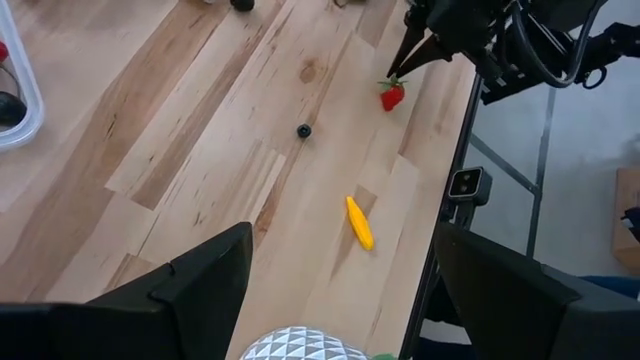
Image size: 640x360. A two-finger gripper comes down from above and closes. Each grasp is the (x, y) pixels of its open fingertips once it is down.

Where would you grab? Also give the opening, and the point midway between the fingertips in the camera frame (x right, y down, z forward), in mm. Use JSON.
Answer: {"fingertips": [[344, 232], [367, 217]], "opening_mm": 39, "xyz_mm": [42, 51, 398]}

